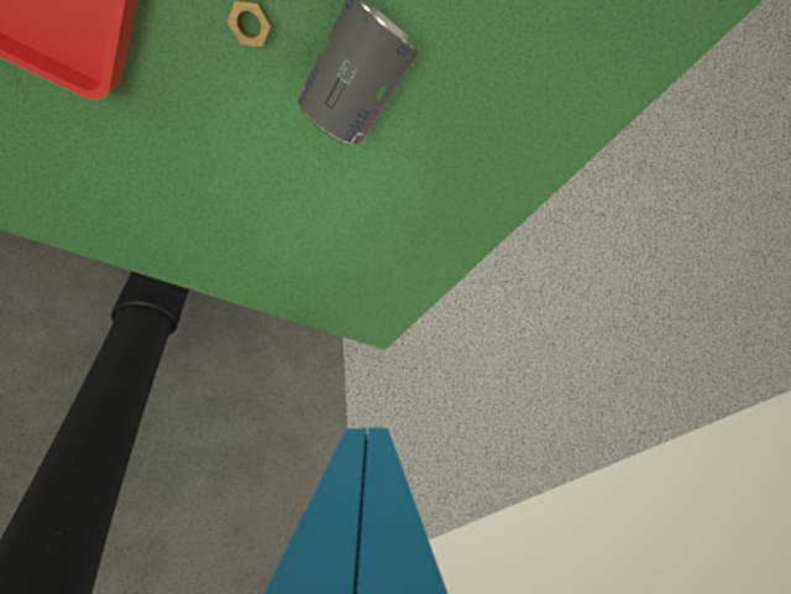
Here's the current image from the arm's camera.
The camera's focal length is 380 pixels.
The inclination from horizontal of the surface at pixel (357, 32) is 37 degrees.
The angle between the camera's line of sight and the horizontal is 42 degrees.
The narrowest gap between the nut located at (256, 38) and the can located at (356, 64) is 1.8 in.
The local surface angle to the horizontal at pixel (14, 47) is 88 degrees.
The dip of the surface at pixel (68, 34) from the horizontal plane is 0 degrees.
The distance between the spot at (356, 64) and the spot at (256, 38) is 4.1 in.
